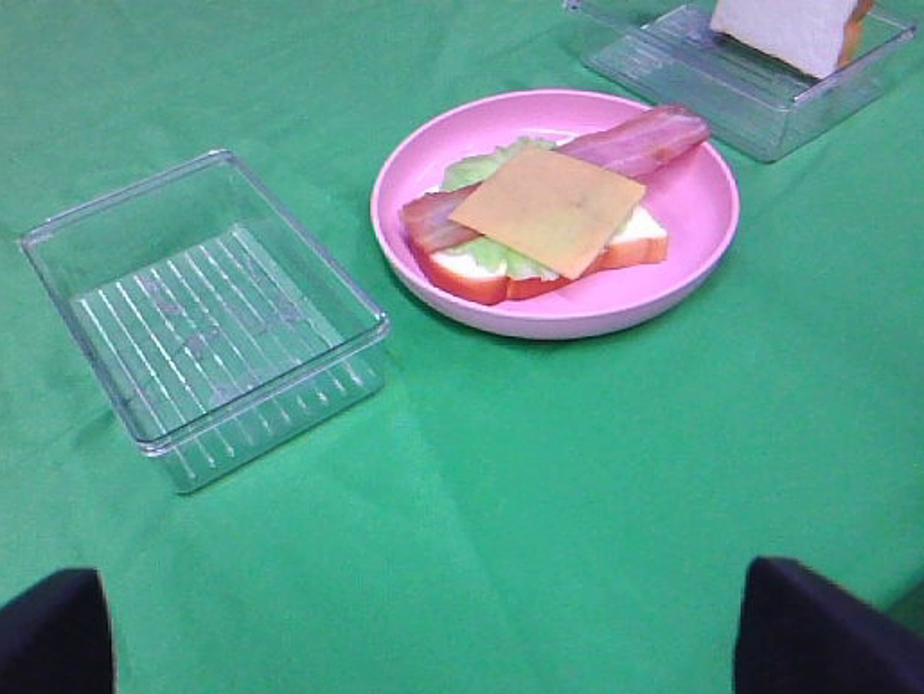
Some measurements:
The distance separating the thin yellow cheese slice from the fingertips is 42.3 centimeters.
